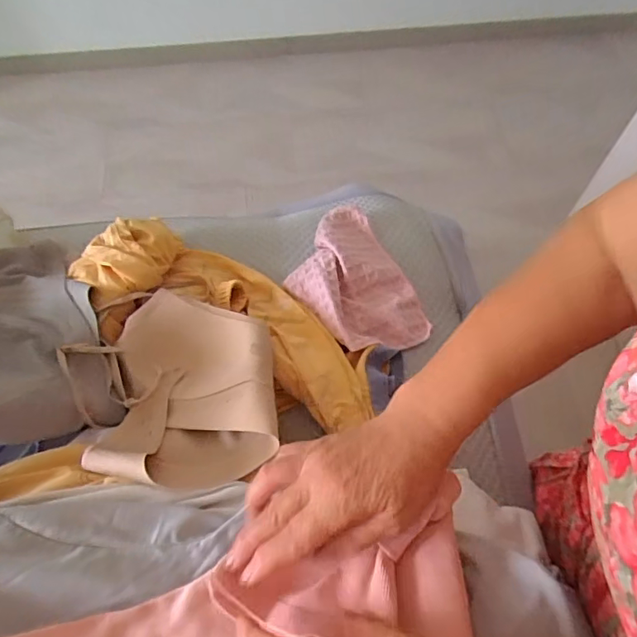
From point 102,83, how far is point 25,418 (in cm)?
149.4

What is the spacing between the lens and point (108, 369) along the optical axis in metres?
0.480

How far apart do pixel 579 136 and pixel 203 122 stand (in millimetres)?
1125

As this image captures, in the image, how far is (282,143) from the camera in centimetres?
146.8

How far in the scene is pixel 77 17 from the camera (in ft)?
4.990

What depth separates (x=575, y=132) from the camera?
5.007 feet

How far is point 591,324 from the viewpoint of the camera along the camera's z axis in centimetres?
33.0

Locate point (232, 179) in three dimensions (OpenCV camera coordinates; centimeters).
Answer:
(-25.0, -40.3, 146.2)

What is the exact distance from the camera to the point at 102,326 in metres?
0.515

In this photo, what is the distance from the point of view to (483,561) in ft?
1.157

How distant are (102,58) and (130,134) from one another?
420 mm

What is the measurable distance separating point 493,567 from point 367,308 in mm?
287

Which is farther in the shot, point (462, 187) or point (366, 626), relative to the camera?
point (462, 187)

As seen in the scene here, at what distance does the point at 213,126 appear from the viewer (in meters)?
1.497

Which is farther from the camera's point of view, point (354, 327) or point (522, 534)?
point (354, 327)

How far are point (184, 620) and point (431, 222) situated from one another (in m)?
0.529

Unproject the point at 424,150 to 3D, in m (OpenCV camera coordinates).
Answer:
(0.320, -0.507, 1.523)

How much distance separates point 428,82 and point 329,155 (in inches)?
17.77

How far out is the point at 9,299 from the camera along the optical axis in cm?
52.2

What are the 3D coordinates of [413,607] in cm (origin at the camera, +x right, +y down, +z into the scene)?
(5.9, 18.1, 31.7)

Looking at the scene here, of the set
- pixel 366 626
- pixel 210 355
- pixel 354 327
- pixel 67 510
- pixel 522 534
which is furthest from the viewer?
pixel 354 327

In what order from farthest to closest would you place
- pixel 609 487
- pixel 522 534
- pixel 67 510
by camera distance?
pixel 522 534 > pixel 67 510 > pixel 609 487

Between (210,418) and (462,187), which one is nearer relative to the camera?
(210,418)
